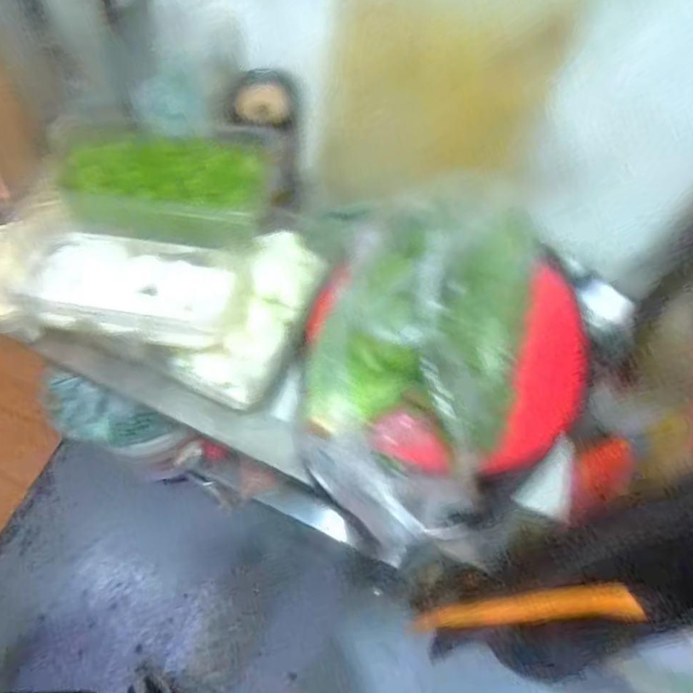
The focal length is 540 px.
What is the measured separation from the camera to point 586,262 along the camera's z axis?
2.932 ft

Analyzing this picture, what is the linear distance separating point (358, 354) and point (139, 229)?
37.8 cm

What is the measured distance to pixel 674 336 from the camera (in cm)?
77.2

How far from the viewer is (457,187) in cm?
60.2

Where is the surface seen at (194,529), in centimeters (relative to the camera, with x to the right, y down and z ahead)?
(-42.1, 50.2, 141.9)

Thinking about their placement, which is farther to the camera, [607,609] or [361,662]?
[361,662]

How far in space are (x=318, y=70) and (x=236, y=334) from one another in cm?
48.2

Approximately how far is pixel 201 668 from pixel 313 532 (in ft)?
1.400

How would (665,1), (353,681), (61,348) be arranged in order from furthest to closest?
1. (353,681)
2. (61,348)
3. (665,1)

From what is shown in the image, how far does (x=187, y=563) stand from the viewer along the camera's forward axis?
139.6 centimetres

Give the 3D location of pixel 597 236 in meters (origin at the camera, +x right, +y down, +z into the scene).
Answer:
(0.361, -0.161, 0.863)

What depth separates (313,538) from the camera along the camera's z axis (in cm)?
135.9

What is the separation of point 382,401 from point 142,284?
1.162 feet

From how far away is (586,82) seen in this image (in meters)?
0.752

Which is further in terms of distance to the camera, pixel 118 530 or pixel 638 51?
pixel 118 530

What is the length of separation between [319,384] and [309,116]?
542 millimetres

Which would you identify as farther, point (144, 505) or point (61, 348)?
point (144, 505)

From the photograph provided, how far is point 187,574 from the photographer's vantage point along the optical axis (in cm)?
138.5

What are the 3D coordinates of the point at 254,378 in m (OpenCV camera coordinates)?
(-0.130, 0.045, 0.726)

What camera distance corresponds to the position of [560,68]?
74.9 cm

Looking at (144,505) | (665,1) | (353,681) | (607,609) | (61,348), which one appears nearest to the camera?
(607,609)

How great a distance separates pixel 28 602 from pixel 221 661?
0.548 m

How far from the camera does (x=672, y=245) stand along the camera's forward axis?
819 mm
